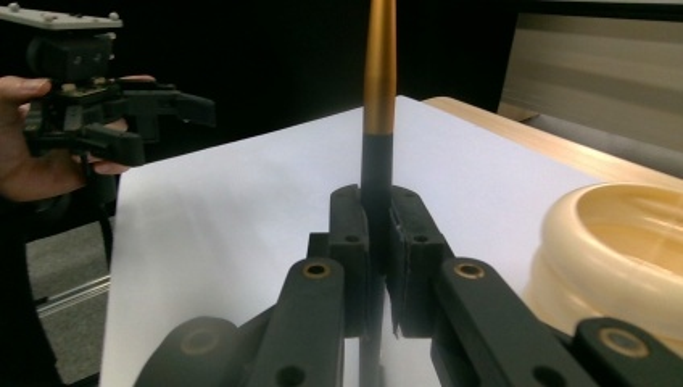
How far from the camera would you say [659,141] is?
1.209 m

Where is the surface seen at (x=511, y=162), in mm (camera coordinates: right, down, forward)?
(210, -39, 428)

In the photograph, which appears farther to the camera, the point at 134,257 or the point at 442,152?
the point at 442,152

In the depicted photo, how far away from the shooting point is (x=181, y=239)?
1.188 ft

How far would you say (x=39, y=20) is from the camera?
250 mm

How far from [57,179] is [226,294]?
20.0 cm

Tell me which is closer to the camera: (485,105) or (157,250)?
(157,250)

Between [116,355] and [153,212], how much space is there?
0.630 ft

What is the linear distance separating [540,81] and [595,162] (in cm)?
126.2

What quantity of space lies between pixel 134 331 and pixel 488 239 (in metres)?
0.309

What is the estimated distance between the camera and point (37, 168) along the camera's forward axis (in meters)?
0.312

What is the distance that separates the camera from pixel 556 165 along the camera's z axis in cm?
41.3

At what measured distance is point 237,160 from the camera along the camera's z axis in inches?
19.87

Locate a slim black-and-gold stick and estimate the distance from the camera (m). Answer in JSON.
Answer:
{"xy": [379, 121], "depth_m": 0.080}

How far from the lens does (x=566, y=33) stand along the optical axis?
4.427 feet

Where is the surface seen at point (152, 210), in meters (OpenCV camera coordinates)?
(-0.224, 0.020, 0.414)

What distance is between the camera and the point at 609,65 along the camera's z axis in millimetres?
1261

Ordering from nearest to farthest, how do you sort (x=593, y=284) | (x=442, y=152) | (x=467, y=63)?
(x=593, y=284) → (x=442, y=152) → (x=467, y=63)
